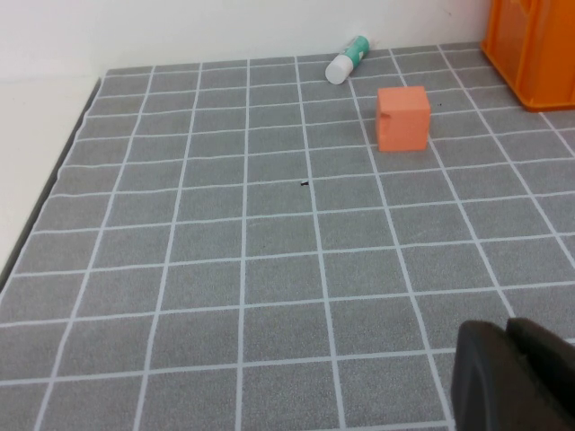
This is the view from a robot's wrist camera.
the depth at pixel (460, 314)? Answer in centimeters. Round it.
Approximately 30 cm.
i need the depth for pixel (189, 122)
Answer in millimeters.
The depth is 496 mm.
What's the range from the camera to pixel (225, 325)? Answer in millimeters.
It's 308 mm away.
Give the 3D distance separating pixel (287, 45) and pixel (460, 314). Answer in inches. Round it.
Just about 15 in.
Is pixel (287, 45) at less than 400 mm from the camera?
No
